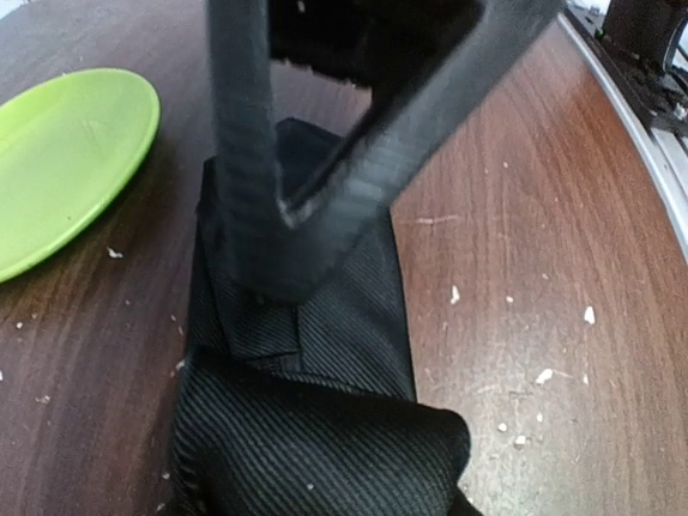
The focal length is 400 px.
does the round lime-green plate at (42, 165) fall within 30 cm of gripper tips
yes

